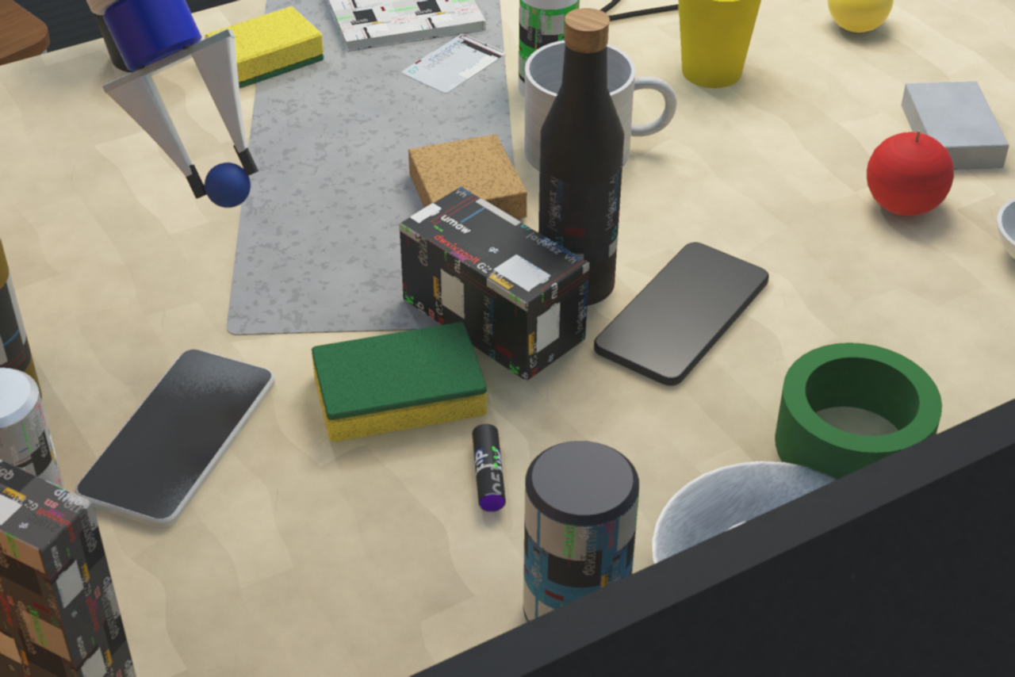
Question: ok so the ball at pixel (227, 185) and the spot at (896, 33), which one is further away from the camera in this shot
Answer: the spot at (896, 33)

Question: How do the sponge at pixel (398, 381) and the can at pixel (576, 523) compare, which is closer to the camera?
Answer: the can

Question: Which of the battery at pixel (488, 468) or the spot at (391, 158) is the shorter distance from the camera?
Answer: the battery at pixel (488, 468)

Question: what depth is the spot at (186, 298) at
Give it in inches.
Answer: approx. 48.3in

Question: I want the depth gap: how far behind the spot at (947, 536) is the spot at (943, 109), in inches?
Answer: approx. 27.0in

